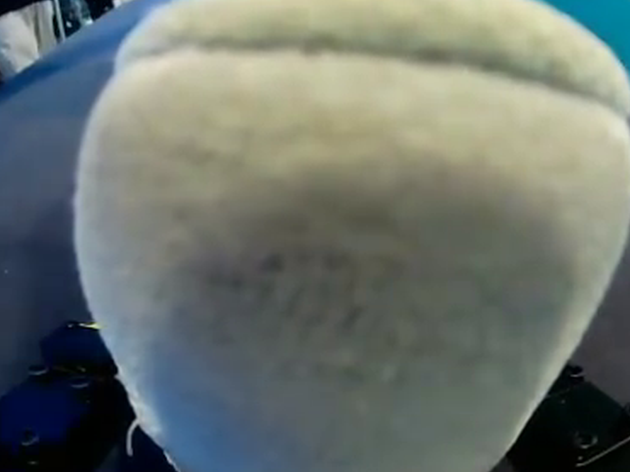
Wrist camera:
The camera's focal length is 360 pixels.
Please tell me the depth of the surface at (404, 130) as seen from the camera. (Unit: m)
0.024 m
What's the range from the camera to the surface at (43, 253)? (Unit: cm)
14.7 cm
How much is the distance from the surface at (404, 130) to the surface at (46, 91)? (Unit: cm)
41.4 cm
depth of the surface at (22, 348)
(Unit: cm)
11.1 cm
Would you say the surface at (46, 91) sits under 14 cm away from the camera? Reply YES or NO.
NO
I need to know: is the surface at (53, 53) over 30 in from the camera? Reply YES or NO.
NO
